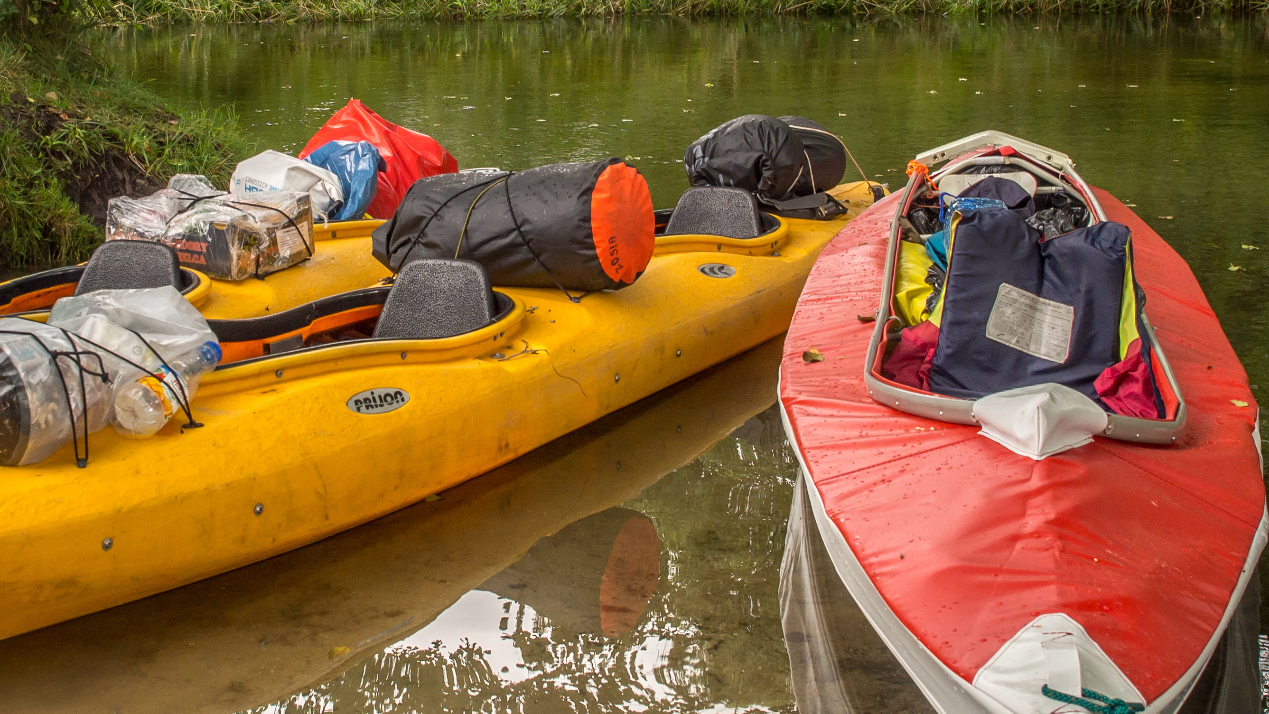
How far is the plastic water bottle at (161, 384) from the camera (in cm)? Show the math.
Edges: (203, 342), (151, 435)
Real size ~ 30.2 cm
Apparent size = sqrt((203 - 151)**2 + (435 - 342)**2) = 107 px
Focal length ~ 1400 px
Depth = focal length * real size / apparent size = 1400 * 30.2 / 107 = 395.1 cm
